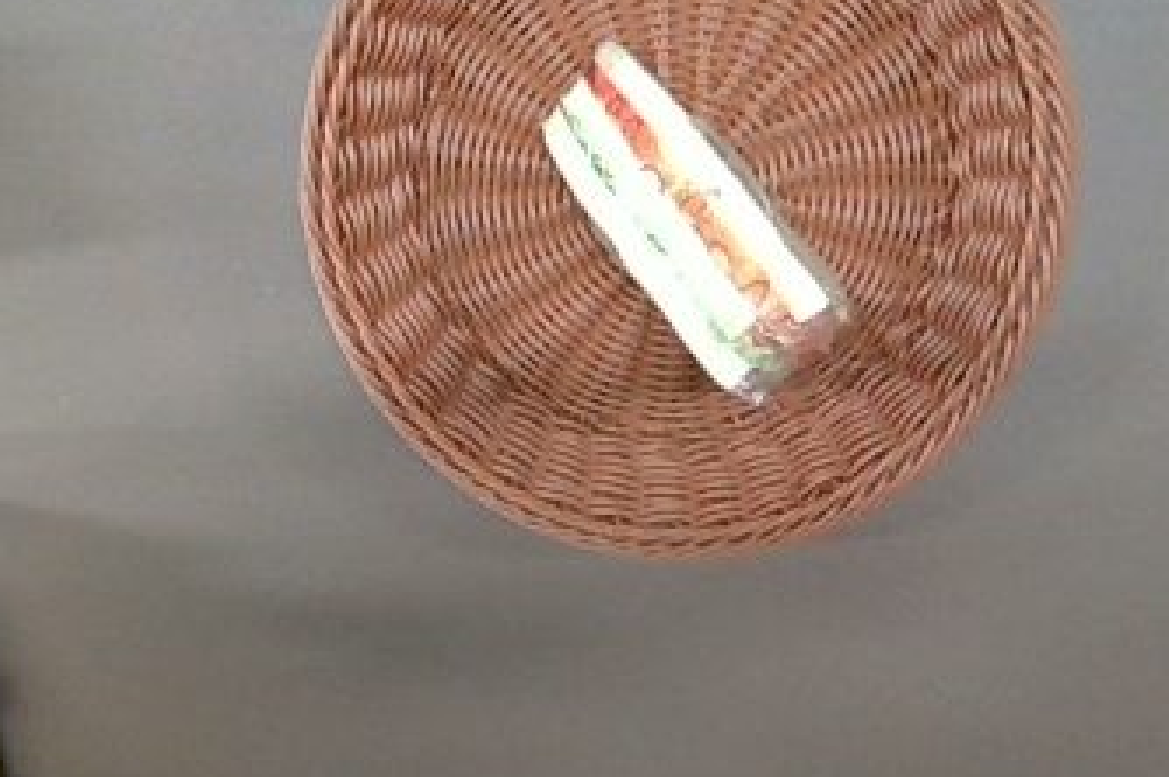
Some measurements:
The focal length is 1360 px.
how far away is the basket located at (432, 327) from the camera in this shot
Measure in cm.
roughly 56.9 cm
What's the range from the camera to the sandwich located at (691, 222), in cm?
roughly 48.2 cm
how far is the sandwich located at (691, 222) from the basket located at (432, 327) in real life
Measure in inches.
roughly 5.4 in
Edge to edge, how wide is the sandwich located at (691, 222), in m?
roughly 0.053 m
